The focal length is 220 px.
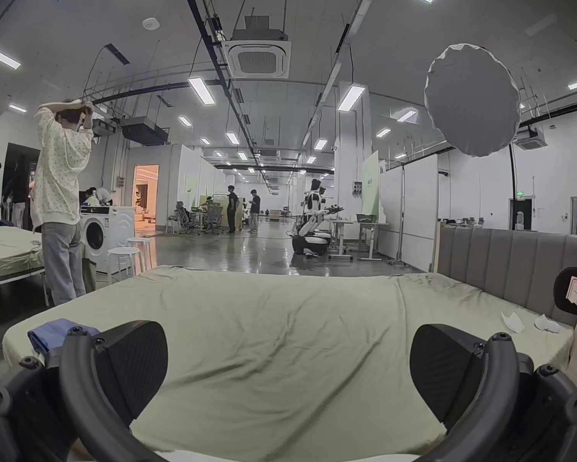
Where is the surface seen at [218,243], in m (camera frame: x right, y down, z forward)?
(-1.815, 0.342, 5.439)

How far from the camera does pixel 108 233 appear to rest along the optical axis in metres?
2.026

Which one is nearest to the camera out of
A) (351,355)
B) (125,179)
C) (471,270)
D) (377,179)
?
(351,355)

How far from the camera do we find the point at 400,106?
6761mm

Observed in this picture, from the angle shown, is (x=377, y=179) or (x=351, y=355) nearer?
(x=351, y=355)

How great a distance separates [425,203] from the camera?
9.389 ft

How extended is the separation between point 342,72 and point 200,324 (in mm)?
7261

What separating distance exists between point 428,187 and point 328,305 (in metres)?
2.832

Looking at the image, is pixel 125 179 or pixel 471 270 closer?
pixel 471 270

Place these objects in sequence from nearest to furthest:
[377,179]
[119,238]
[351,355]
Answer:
[351,355] → [119,238] → [377,179]

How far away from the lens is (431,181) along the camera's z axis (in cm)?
266.3

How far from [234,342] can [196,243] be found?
5.218 metres

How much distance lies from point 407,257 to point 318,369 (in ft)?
11.532

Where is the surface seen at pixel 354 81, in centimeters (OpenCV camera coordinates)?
(216.8, -488.1, 584.1)

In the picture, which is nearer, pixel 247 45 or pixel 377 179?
pixel 247 45

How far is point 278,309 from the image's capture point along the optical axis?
832 mm

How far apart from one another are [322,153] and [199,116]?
546.1 centimetres

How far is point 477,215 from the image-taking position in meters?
7.835

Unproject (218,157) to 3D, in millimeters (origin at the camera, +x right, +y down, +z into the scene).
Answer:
(-2827, -2964, 8187)

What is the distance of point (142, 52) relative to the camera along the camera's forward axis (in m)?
3.771

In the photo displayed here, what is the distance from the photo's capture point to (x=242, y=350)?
1.763 feet

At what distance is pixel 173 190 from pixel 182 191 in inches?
14.96

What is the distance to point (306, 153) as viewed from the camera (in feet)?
28.537
